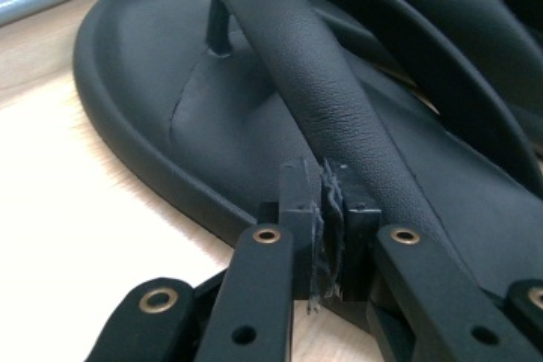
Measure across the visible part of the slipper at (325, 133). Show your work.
True span ≈ 21.1 cm
Edges: (77, 84), (542, 177)
Apparent span = √((542 − 77)² + (177 − 84)²) = 474 px
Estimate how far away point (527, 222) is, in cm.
15.2
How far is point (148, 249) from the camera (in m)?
0.122
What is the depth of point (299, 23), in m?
0.089
